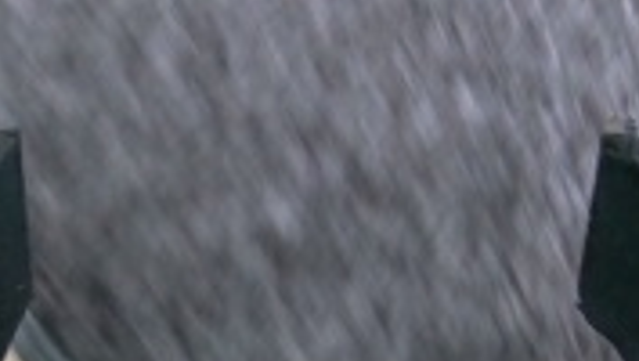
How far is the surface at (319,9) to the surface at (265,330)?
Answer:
57 millimetres
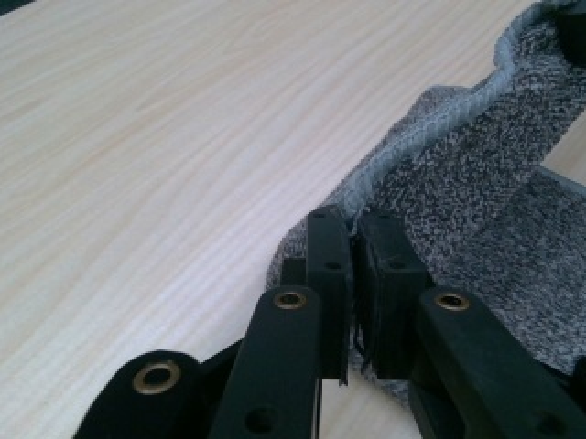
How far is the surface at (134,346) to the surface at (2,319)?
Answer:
65 millimetres
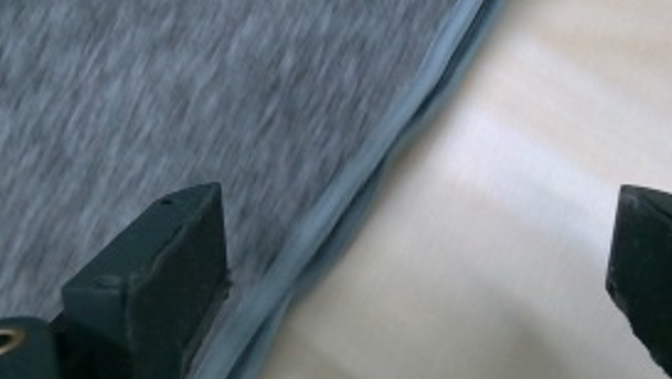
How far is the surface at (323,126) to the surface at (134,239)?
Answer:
69 millimetres
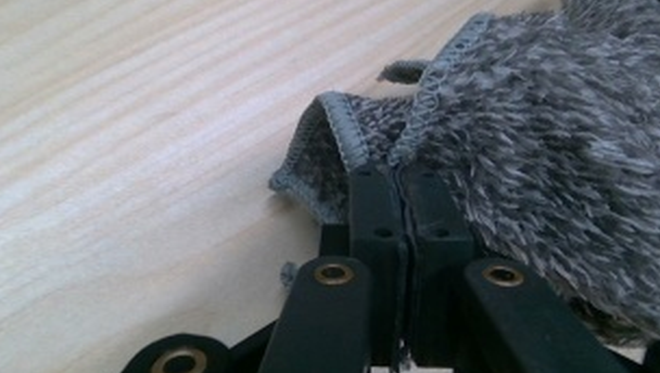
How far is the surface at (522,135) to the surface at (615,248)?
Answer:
30 millimetres
